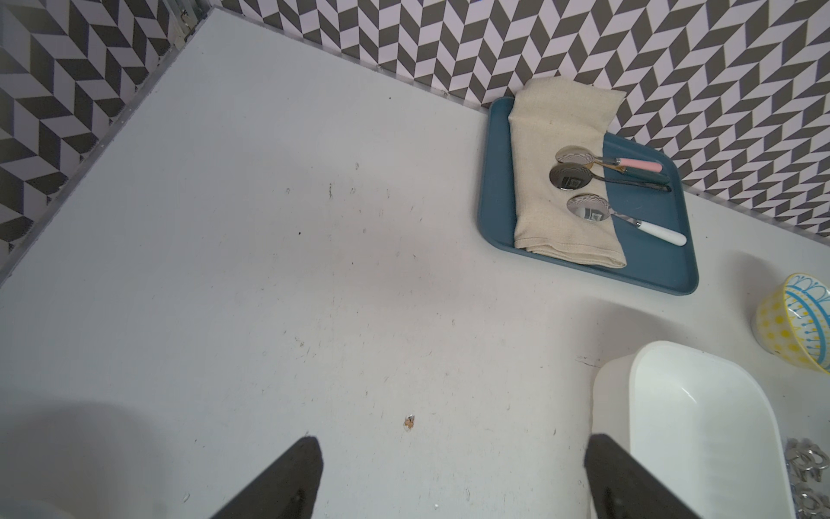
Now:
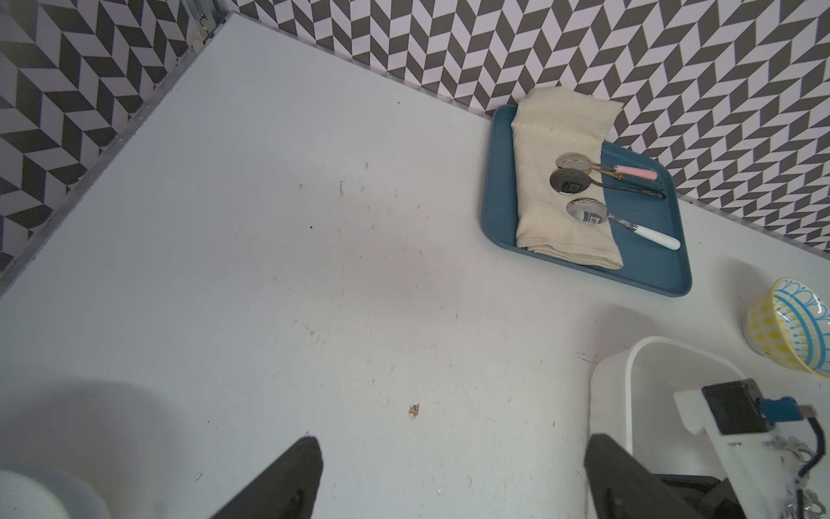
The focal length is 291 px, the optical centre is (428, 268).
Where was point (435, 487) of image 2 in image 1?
[431, 501]
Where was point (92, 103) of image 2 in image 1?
[69, 108]
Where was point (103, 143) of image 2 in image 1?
[84, 149]
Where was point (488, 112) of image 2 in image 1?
[484, 105]
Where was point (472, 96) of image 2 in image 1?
[467, 89]
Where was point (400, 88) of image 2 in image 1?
[391, 83]
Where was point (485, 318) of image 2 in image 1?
[482, 323]
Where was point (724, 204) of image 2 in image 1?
[732, 195]
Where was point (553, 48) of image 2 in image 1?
[551, 36]
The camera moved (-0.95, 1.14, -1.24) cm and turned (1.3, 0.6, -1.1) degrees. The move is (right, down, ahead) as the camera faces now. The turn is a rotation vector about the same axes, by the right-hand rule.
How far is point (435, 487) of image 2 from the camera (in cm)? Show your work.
Same point in image 1: (431, 501)
Lens distortion: small, but non-square pixels can throw off triangulation
Depth ≈ 25.6 cm
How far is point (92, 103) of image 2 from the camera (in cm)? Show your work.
Same point in image 1: (69, 108)
Lens distortion: small, but non-square pixels can throw off triangulation
Depth ≈ 30.3 cm
